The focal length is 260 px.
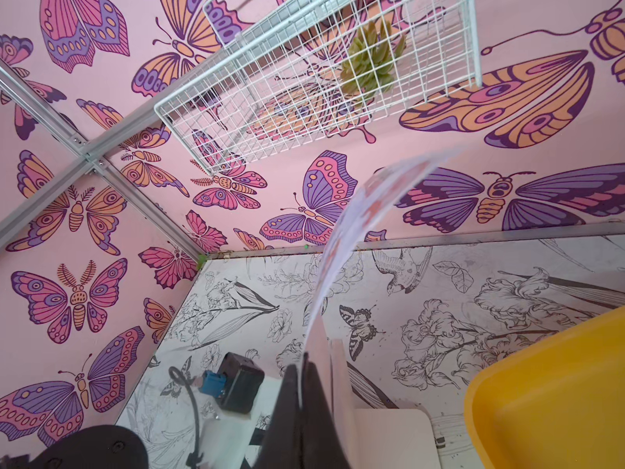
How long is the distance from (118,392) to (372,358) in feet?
2.155

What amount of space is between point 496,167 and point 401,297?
233 millimetres

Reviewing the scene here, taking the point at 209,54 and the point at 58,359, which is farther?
the point at 58,359

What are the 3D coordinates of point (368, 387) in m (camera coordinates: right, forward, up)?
(0.082, 0.399, -0.211)

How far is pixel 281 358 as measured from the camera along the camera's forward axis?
49.2 cm

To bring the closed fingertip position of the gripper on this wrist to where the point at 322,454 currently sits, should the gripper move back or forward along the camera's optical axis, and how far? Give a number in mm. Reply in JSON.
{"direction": "back", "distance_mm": 36}

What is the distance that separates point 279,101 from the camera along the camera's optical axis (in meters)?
0.412

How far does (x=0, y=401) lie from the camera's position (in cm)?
48.0

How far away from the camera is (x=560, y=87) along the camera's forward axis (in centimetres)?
31.2

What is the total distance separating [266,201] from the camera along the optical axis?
596 millimetres

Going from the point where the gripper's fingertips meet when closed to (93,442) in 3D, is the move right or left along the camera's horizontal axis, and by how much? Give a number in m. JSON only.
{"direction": "left", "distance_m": 0.117}

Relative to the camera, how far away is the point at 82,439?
0.140m

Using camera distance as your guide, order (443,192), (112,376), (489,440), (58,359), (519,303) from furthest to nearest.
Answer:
(112,376) → (58,359) → (443,192) → (519,303) → (489,440)

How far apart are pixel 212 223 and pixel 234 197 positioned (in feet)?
0.512

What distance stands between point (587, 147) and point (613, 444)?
0.305 m

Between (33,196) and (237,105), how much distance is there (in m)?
0.486

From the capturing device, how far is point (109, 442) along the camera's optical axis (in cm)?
14.4

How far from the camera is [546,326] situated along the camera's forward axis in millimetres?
354

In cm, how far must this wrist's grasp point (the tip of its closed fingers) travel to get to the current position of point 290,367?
0.8

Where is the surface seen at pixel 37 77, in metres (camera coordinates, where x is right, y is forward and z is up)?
(-0.562, 0.503, 0.299)

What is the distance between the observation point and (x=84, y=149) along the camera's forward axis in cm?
58.9

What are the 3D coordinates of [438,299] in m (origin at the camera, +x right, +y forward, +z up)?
(0.200, 0.433, -0.096)

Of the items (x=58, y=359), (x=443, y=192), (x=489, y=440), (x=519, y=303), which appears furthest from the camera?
(x=58, y=359)

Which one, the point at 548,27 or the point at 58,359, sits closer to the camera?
the point at 548,27

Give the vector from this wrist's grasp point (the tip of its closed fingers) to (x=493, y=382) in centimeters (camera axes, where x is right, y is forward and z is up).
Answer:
(19.6, 19.7, -9.7)

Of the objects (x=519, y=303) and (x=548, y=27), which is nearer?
(x=548, y=27)

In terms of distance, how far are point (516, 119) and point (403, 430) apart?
39.3 centimetres
